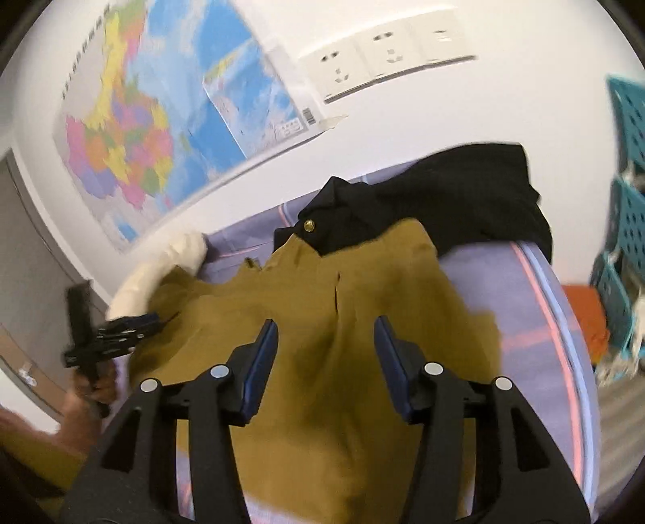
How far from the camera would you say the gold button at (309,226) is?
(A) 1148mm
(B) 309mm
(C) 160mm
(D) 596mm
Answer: (B) 309mm
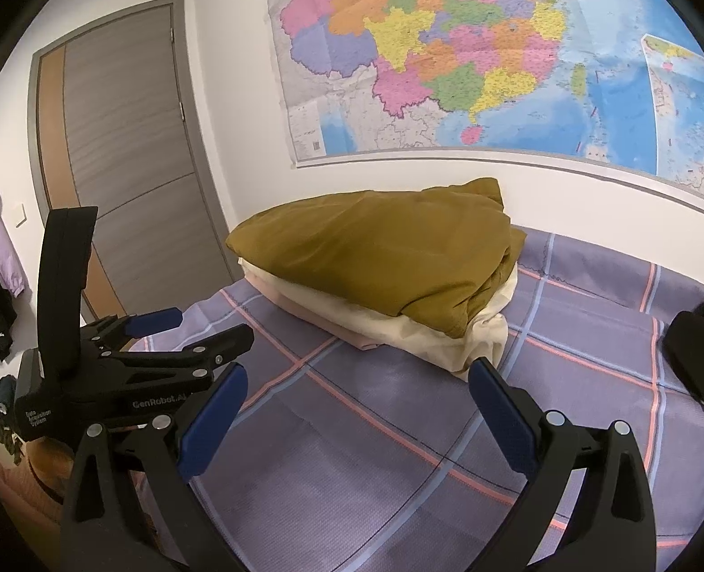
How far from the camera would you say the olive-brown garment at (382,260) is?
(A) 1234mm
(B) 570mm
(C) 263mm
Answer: (C) 263mm
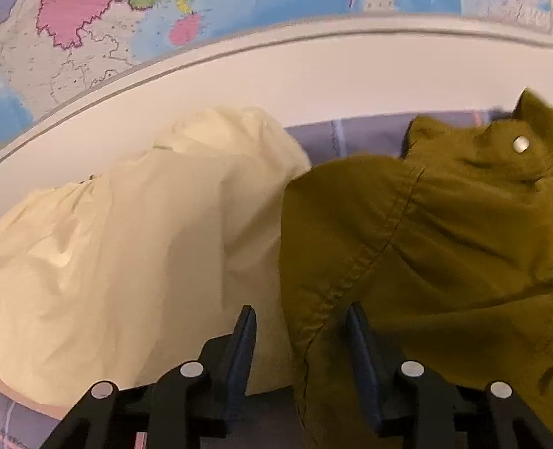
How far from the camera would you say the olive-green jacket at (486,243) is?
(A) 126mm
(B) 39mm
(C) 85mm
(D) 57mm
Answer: (A) 126mm
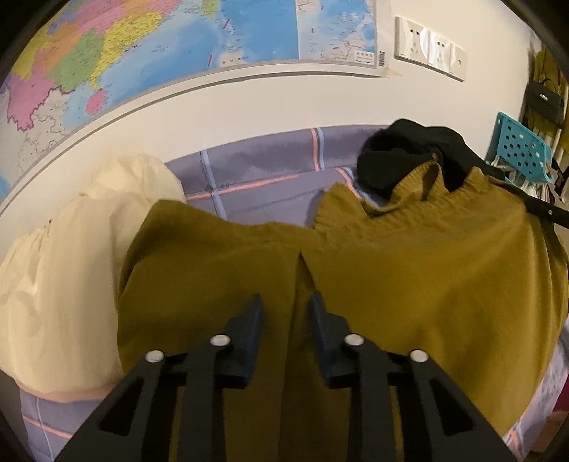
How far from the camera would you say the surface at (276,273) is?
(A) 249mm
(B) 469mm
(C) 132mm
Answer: (C) 132mm
